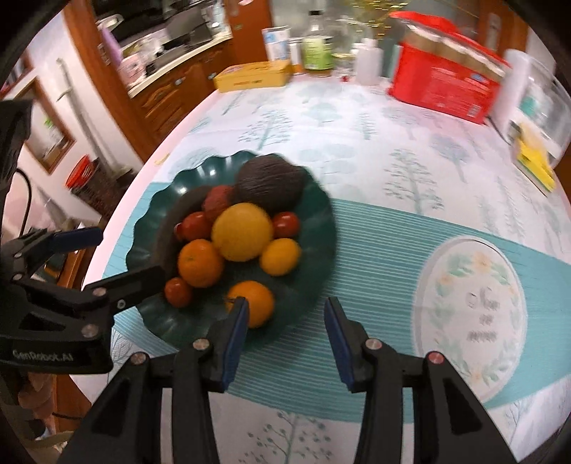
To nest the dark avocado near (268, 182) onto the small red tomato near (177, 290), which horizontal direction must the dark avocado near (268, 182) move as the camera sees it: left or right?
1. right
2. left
2.
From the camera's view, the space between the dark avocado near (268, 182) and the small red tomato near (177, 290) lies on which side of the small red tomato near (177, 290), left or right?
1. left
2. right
2.
